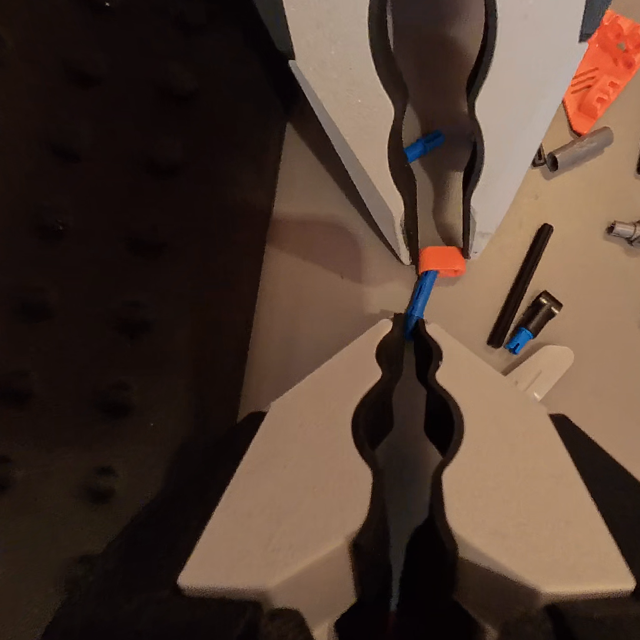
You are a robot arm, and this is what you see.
[request] camera to point (220, 13) longer than camera to point (496, 505)? (Y/N)
[reply] Y.
[request] I'm trying to figure out if the thin blue pin at (420, 299) or point (589, 577) is closer to the camera. Which?
[reply] point (589, 577)
[request] Which of these is closer to the viewer: point (362, 373) or the orange panel at (607, 71)?
[reply] point (362, 373)
[request] How far away from the viewer does the orange connector at (441, 261) sit? Use cm. Roughly is fine. Just the number.
[reply] 15
[request] How far into the scene is point (536, 197), counting from the camera? Use cm. Roughly is fine. Just the number.
[reply] 16
